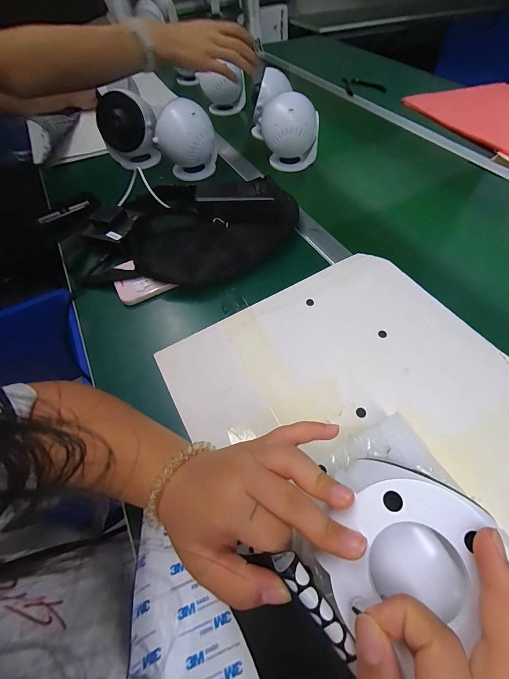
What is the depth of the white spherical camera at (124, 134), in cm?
61.0
